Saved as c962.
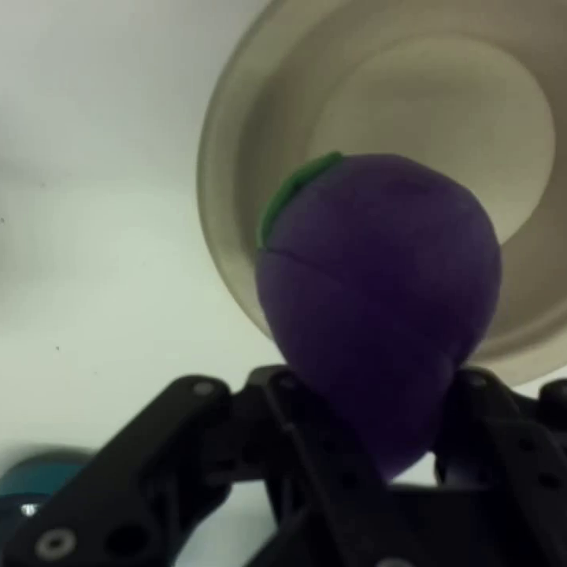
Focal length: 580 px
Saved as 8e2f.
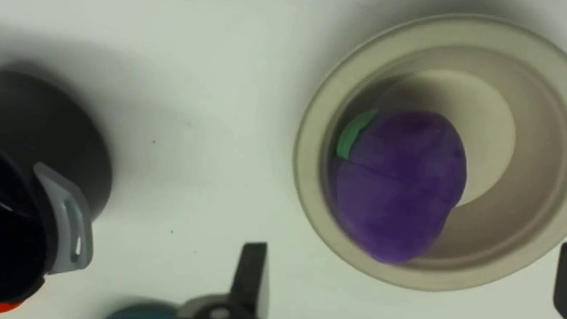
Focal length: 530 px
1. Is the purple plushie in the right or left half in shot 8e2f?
Right.
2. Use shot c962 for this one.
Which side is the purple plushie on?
Right.
